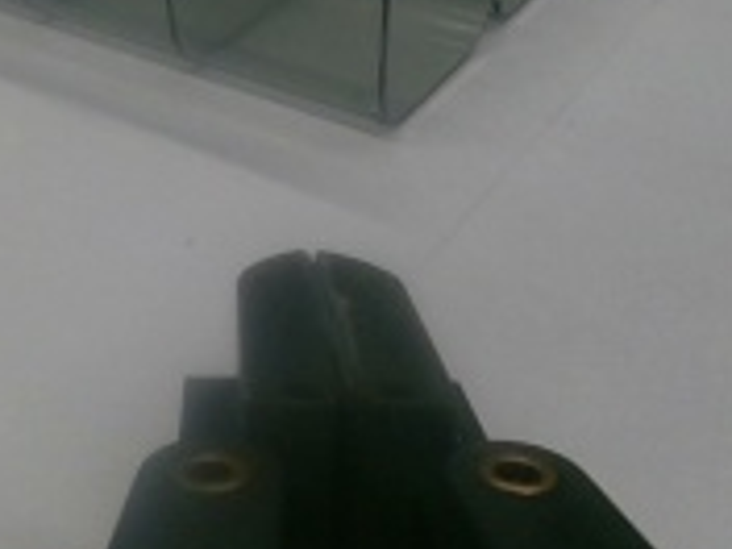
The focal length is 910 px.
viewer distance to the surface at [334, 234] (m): 0.193
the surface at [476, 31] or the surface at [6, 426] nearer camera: surface at [6, 426]
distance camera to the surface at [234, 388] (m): 0.086
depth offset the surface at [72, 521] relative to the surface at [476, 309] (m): -0.039
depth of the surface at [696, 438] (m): 0.156
